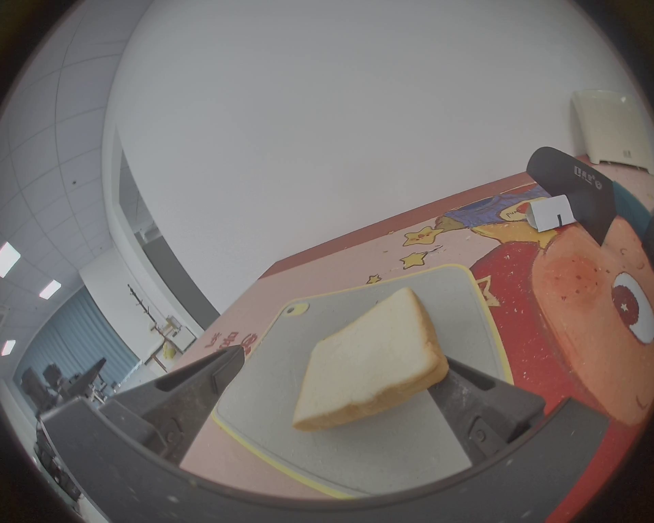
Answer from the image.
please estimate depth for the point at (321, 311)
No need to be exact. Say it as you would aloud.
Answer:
twenty-two centimetres
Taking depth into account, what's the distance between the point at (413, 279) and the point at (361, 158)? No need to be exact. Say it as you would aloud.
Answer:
thirty-two centimetres
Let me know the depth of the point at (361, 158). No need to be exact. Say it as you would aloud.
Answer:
thirty-seven centimetres
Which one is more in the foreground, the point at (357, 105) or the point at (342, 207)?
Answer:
the point at (357, 105)
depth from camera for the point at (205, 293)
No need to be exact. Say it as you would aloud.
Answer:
one hundred eight centimetres
